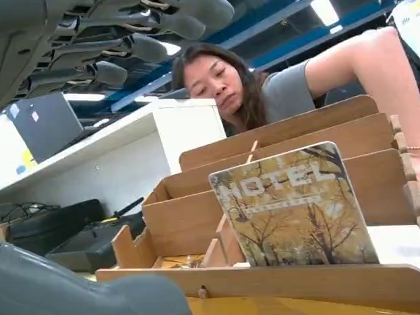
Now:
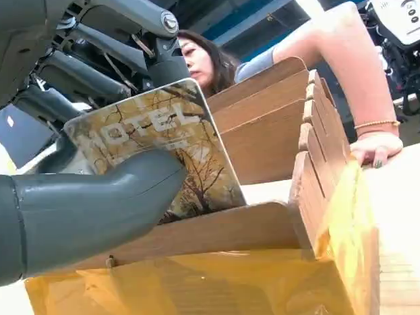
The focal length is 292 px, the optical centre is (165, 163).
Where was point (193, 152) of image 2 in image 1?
[326, 207]
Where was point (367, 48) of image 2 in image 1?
[405, 73]
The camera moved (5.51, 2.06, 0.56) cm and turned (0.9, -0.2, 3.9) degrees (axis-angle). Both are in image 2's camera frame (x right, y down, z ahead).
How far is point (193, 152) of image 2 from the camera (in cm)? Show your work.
In image 1: (326, 207)
Lens distortion: small
Corrected for the turn = (326, 207) rotated by (-0.9, 0.2, -3.9) degrees = (330, 201)
Shift in x = 330 - 193 = 137 px
Pixels from centre = 330 - 165 = 165 px
Depth = (focal length × move right - pixels from centre × move ahead) / shift = (292 × 5.51 - 165 × 0.56) / 137 = (1608.92 - 92.4) / 137 = 1516.52 / 137 = 11.1 cm
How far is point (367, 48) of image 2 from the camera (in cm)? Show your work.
In image 1: (405, 73)
Lens distortion: small
Corrected for the turn = (405, 73) rotated by (-0.9, 0.2, -3.9) degrees = (399, 62)
Shift in x = 399 - 367 = 32 px
Pixels from centre = 399 - 165 = 234 px
Depth = (focal length × move right - pixels from centre × move ahead) / shift = (292 × 5.51 - 234 × 0.56) / 32 = (1608.92 - 131.04) / 32 = 1477.88 / 32 = 46.2 cm
